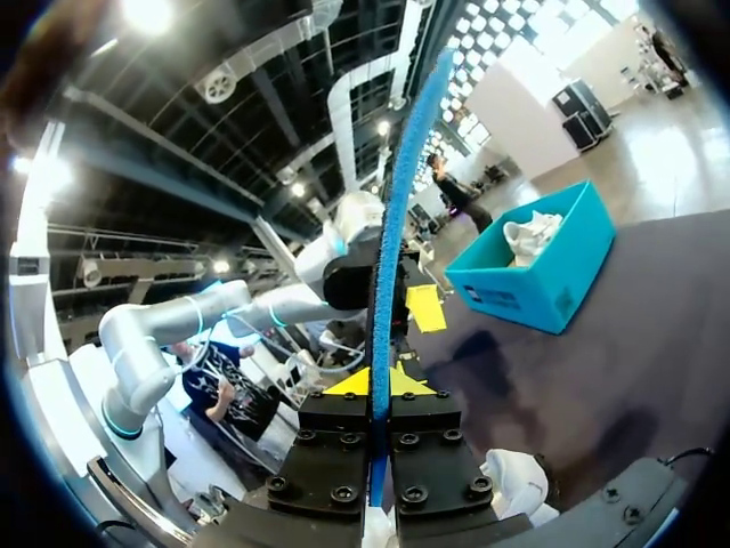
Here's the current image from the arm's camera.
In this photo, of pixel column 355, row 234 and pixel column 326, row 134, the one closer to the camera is pixel column 355, row 234.
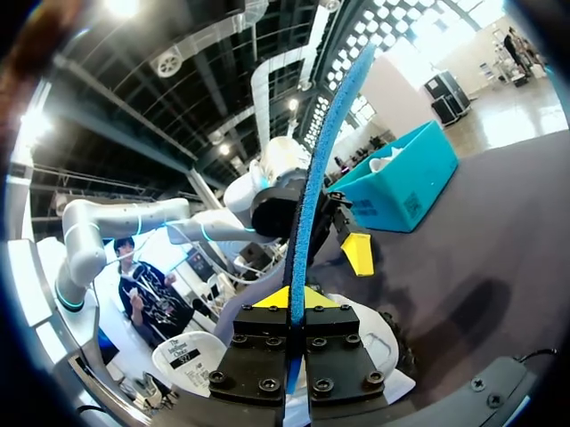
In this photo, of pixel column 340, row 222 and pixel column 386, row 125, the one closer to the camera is pixel column 340, row 222.
